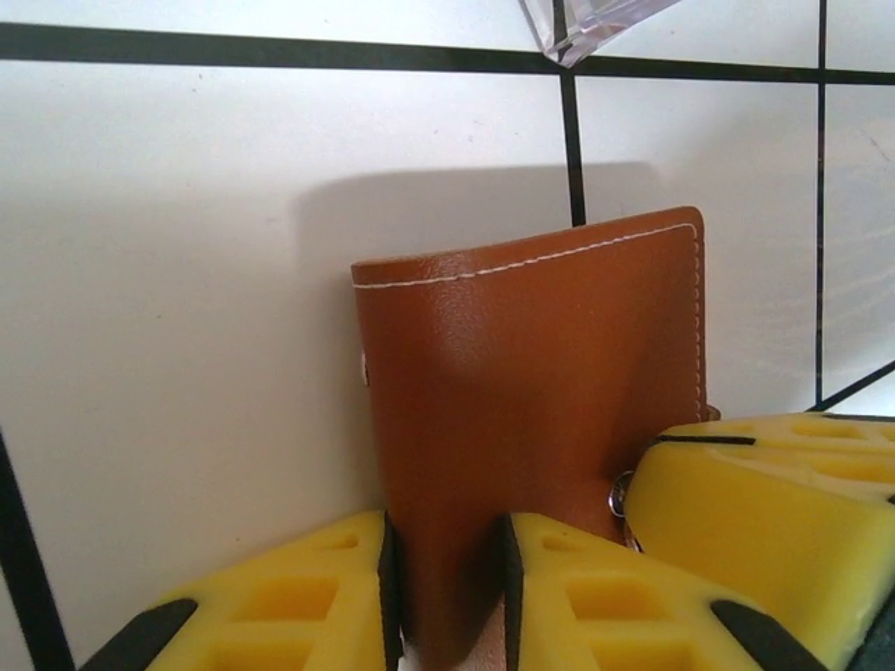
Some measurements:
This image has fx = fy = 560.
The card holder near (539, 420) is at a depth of 9 cm.
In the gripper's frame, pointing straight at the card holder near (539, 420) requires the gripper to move up.
